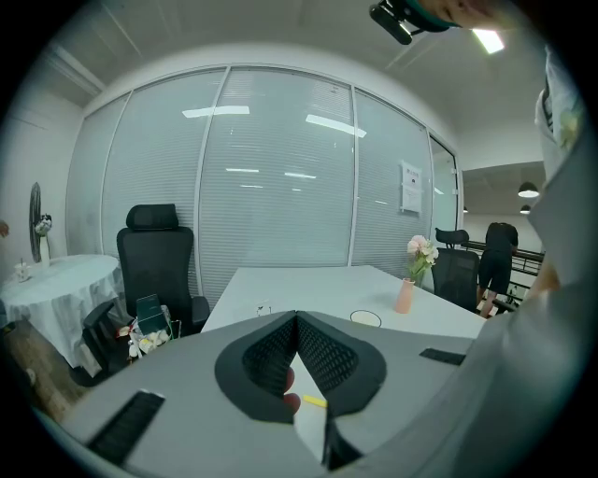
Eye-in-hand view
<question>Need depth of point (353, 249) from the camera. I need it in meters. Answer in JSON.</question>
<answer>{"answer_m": 1.055}</answer>
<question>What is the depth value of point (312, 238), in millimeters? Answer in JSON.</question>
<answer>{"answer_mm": 975}</answer>
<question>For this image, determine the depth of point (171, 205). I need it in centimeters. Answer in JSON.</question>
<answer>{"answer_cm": 70.9}</answer>
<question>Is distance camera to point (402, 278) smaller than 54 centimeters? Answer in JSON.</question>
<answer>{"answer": false}</answer>
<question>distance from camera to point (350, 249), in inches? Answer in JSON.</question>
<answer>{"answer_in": 40.9}</answer>
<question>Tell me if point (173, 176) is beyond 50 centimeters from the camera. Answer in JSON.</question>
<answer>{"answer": true}</answer>
